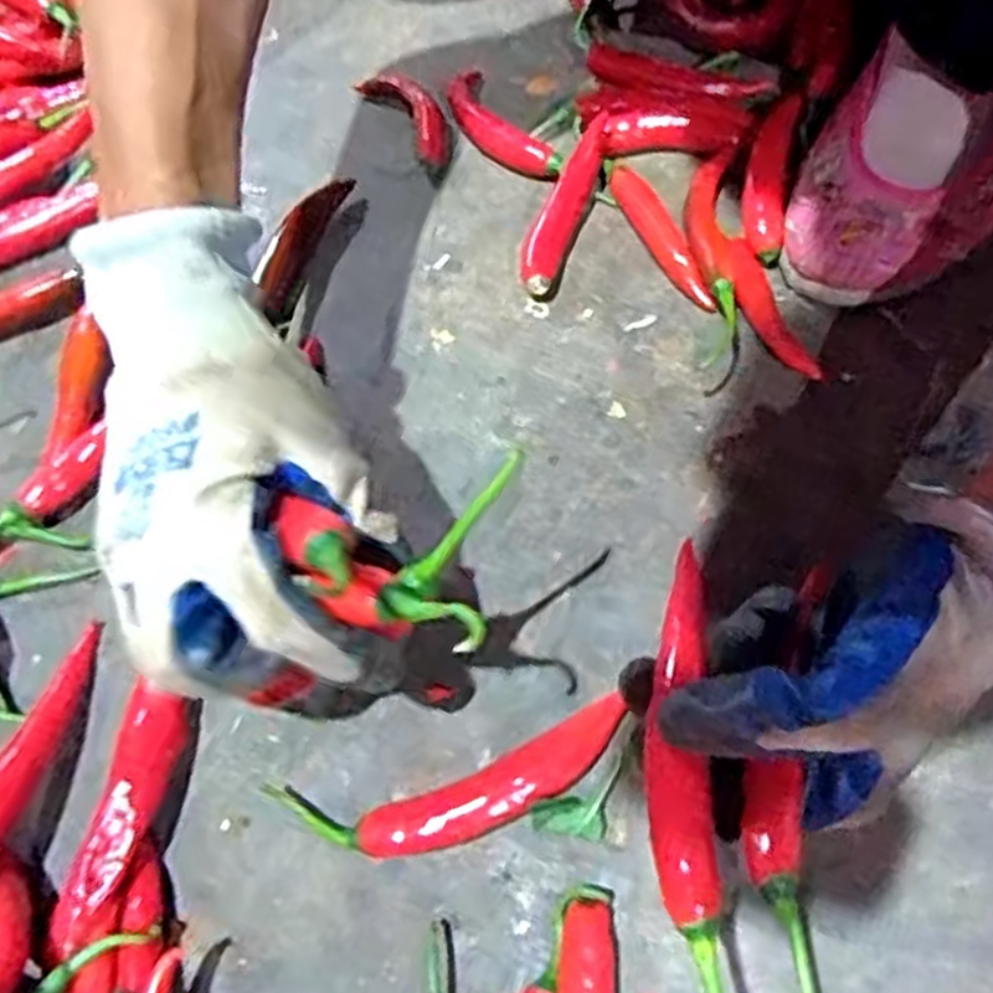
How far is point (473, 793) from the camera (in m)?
0.349
